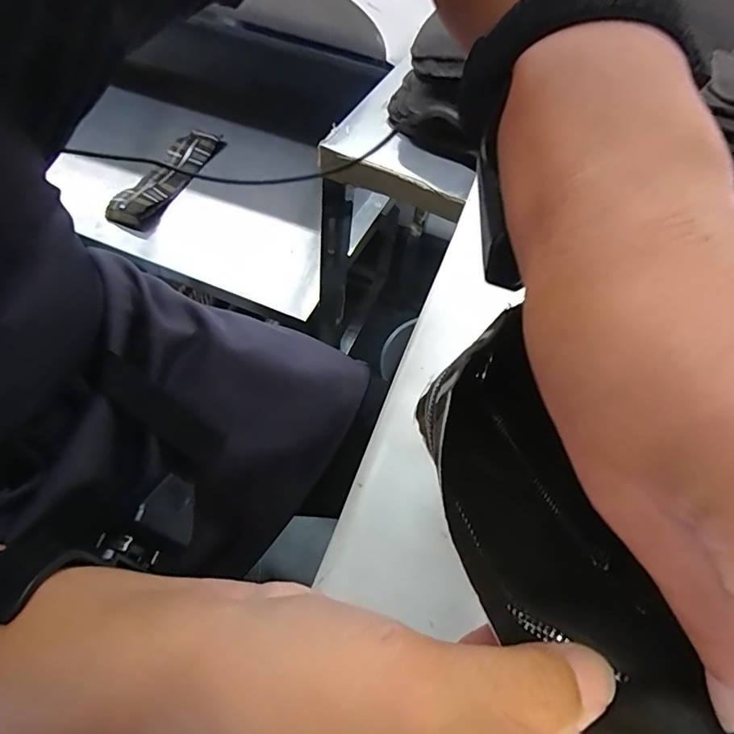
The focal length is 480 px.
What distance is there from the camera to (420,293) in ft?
4.208

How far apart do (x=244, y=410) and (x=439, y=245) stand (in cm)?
89.4

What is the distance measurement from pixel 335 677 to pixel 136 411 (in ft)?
1.108

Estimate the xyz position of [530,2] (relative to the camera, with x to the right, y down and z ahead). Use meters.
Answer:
(0.049, -0.110, 0.144)

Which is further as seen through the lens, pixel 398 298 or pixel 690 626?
pixel 398 298

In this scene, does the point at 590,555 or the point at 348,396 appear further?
the point at 348,396

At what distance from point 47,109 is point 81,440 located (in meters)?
0.240

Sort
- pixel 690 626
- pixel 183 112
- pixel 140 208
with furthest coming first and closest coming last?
pixel 183 112
pixel 140 208
pixel 690 626

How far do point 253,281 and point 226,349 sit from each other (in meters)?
0.475

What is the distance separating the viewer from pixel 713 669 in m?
0.118

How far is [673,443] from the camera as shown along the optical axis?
8.8cm

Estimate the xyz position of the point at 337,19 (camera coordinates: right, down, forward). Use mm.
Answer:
(-49, -578, 795)

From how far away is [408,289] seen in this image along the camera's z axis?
1294mm

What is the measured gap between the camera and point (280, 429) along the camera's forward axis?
436 millimetres

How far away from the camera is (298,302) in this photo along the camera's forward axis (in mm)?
881

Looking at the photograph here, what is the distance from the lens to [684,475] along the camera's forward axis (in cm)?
8.8

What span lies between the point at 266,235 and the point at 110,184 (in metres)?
0.307

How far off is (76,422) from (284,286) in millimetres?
540

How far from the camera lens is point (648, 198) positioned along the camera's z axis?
0.374ft

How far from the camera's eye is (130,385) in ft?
1.320

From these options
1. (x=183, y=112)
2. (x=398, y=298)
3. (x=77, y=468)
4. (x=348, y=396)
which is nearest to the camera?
(x=77, y=468)

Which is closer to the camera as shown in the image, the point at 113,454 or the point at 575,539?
the point at 575,539

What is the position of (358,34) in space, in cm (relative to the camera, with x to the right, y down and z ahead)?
(-1.4, -56.2, 80.6)
